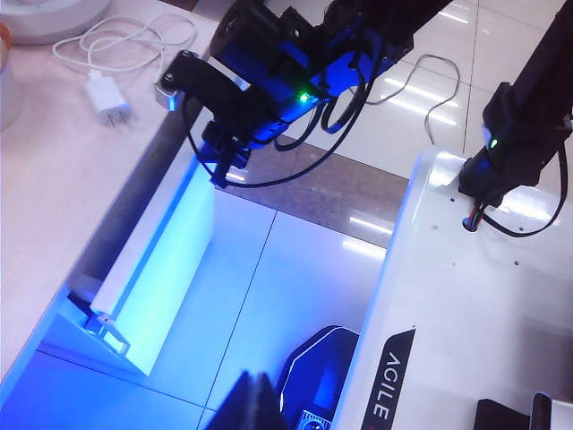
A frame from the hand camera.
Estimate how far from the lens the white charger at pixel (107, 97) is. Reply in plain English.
From the viewpoint of this photo, the white charger at pixel (107, 97) is 46.8cm away.

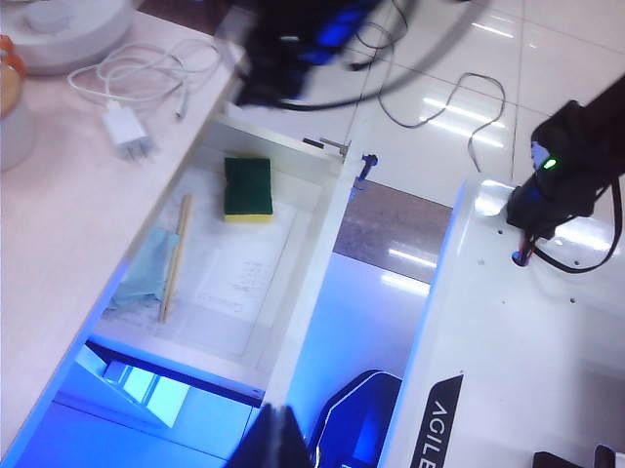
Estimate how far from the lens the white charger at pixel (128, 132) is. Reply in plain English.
From the viewpoint of this photo, the white charger at pixel (128, 132) is 47.8cm away.

